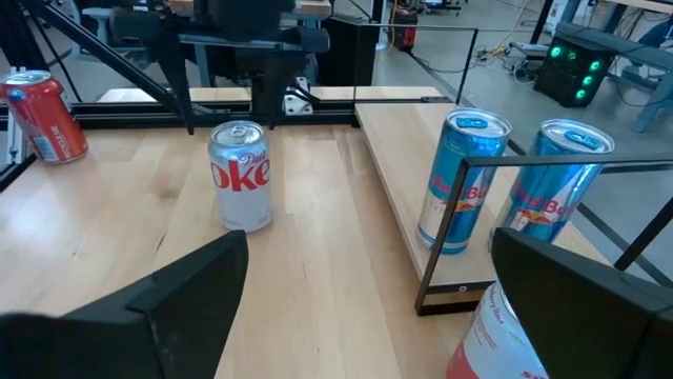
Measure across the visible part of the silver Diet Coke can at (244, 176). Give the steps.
Physical size ~ 5.9 cm
Edge pixels: (213, 178), (269, 175)
Apparent size = sqrt((269 - 213)**2 + (178 - 175)**2) = 56 px
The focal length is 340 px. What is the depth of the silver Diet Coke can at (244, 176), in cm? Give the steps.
Depth = focal length * physical size / apparent size = 340 * 5.9 / 56 = 35.8 cm
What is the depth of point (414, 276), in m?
0.37
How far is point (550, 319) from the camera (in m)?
0.08
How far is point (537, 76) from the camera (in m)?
3.22
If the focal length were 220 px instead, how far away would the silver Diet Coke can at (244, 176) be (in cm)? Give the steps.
Depth = focal length * physical size / apparent size = 220 * 5.9 / 56 = 23.2 cm
